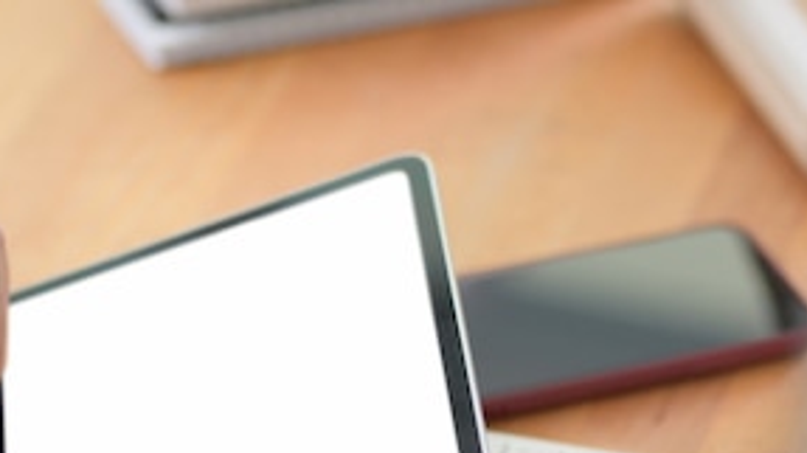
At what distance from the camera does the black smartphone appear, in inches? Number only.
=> 43.0
